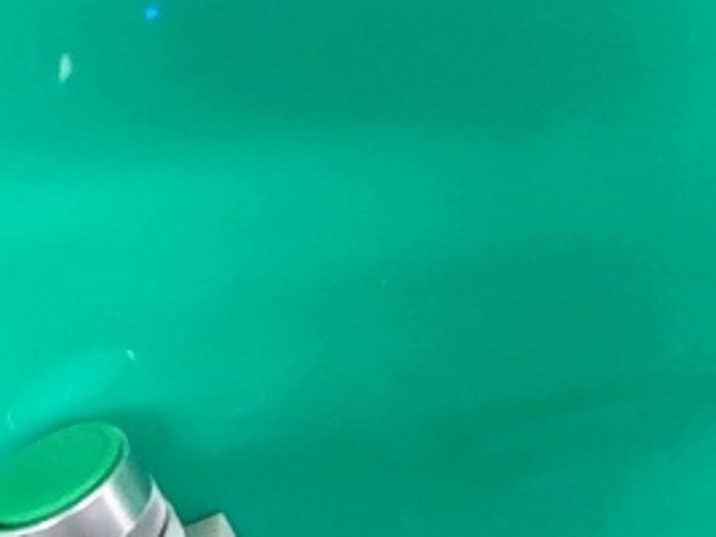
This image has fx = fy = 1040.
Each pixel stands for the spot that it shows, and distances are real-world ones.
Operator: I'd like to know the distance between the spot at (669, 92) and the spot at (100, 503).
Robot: ~10.6 centimeters
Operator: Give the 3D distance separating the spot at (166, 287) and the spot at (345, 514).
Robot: ~5.4 centimeters
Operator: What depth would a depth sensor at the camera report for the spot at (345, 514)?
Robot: ~18.4 centimeters
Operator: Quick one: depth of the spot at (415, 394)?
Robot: ~17.7 centimeters
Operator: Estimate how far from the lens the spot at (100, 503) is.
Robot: ~15.2 centimeters
